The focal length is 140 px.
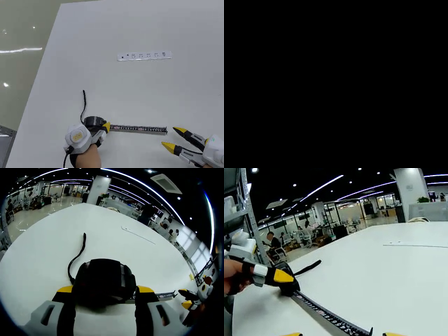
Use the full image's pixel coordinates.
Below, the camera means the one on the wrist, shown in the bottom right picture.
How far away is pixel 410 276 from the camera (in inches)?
9.64

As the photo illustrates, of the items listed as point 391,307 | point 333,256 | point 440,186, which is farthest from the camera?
point 440,186

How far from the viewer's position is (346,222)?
536.5 centimetres

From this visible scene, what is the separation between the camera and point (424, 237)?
469 millimetres

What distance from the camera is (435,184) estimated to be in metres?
4.39

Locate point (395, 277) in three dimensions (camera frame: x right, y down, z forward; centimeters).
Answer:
(12.4, 5.1, 26.3)

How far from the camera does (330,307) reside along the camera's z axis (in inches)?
9.09

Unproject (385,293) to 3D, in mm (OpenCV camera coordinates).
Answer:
(89, 72, 219)

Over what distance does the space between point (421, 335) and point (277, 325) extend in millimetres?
244

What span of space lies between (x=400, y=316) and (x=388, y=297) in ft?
0.17

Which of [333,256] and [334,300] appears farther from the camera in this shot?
[333,256]

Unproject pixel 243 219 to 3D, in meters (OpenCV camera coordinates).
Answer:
(-0.954, -0.375, 1.137)

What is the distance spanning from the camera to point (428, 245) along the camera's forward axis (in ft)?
1.24

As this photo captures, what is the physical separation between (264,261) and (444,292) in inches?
44.73

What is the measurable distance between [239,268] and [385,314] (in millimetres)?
318

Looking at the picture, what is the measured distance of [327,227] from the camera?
5.30 meters

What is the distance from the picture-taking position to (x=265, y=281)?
29.9 centimetres

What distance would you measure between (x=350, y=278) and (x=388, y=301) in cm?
13.5

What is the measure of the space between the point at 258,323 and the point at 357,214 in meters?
5.61

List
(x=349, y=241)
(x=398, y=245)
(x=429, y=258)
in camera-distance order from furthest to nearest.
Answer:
(x=349, y=241), (x=398, y=245), (x=429, y=258)

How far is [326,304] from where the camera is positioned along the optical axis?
0.24 metres

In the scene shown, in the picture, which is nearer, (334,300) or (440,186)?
(334,300)

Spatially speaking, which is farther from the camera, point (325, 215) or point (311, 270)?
point (325, 215)
